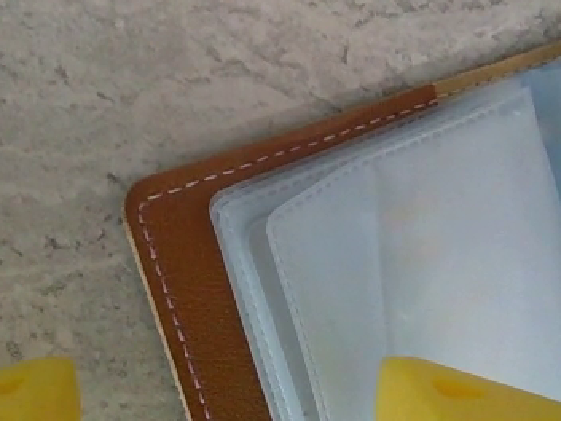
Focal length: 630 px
**Question:** How far is point <378, 297> from me, looking through this camera? Use meters.
**Answer:** Roughly 0.109 metres.

**Question:** How far is it from point <308, 378> over to point <51, 188>? Use meters.
**Answer:** Roughly 0.052 metres.

**Question:** How much distance separates the camera from point <260, 260>? Use meters.
**Answer:** Roughly 0.100 metres.

**Question:** what depth is point <308, 378> at
Use meters.
**Answer:** Roughly 0.107 metres.

**Question:** Camera distance of point <51, 188>? Use meters.
**Answer:** Roughly 0.095 metres.

**Question:** I need to know if point <302, 380> is closer than 0.2 metres to the camera.
**Answer:** Yes.

